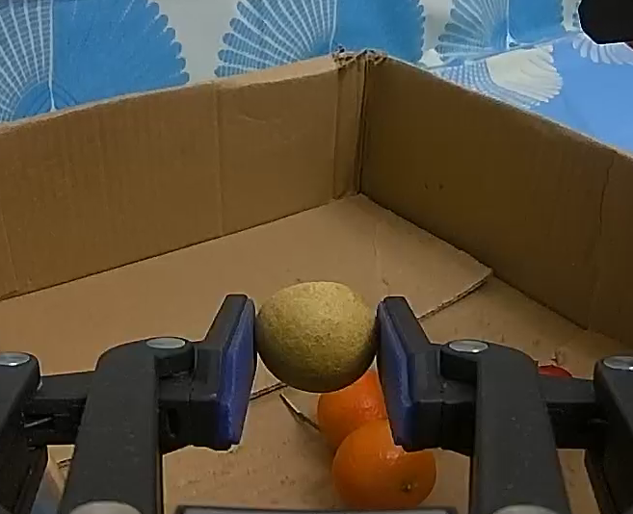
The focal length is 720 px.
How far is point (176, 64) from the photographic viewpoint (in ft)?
2.129

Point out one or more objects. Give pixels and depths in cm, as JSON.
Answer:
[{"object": "open cardboard box", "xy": [535, 172], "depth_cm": 37.6}, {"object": "round yellow-green fruit", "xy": [318, 336], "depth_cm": 14.3}]

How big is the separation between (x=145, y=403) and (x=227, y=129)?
34.8cm

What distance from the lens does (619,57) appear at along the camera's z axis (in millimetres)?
873

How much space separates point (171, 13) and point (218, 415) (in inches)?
23.30

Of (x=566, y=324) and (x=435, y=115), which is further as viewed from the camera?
(x=435, y=115)

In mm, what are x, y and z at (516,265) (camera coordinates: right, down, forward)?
(116, 7, 408)

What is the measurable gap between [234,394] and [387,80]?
14.40 inches

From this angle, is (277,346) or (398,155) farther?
(398,155)

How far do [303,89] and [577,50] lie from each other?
0.601 meters

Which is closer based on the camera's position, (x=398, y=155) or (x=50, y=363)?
(x=50, y=363)

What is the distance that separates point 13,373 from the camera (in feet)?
0.306

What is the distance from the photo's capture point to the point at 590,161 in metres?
0.344

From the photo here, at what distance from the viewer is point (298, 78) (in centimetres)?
43.2

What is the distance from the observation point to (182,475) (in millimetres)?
300

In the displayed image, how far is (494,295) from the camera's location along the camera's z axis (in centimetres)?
40.8

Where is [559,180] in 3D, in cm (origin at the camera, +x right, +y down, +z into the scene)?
(12.9, -3.8, 36.4)

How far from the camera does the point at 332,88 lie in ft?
1.479
